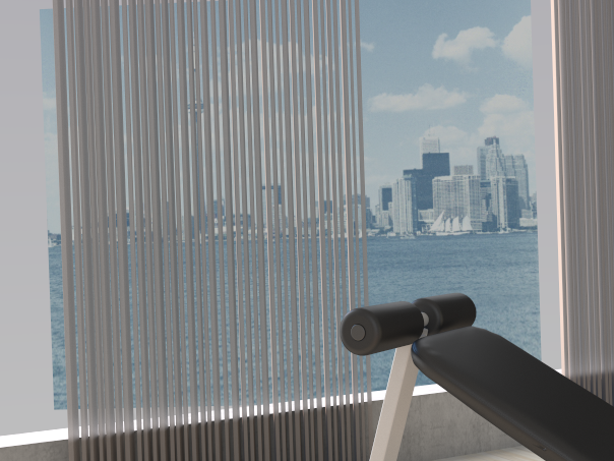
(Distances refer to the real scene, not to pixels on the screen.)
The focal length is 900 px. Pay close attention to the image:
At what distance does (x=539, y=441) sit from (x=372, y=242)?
31.1 meters

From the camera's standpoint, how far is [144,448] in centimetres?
291

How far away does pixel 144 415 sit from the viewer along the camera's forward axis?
2915mm

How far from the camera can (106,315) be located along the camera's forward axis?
287 cm

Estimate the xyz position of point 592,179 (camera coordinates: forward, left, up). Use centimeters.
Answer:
(381, -121, 21)

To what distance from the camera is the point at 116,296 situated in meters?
2.91

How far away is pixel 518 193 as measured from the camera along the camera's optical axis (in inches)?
1267

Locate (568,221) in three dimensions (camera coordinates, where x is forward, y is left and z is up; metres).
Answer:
(3.75, -1.09, 0.04)

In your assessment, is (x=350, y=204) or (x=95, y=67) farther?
(x=350, y=204)

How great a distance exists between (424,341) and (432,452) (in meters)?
2.08

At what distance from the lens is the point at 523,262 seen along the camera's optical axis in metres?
32.1

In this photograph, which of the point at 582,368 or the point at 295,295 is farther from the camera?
the point at 582,368

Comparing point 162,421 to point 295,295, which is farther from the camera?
point 295,295

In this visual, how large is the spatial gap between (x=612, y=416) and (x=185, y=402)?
169 cm

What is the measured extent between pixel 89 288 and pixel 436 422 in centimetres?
148

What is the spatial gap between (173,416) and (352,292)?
2.58 ft

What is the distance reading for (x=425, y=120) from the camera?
32.4 m

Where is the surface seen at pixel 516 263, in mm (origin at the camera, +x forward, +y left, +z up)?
(32147, -7501, -1166)

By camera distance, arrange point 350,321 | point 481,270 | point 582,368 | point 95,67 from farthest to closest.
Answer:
1. point 481,270
2. point 582,368
3. point 95,67
4. point 350,321

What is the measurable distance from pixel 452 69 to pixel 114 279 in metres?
30.7

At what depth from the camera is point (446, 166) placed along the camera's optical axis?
1273 inches

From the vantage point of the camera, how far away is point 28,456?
2.83 m

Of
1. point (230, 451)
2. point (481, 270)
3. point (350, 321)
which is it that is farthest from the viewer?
point (481, 270)
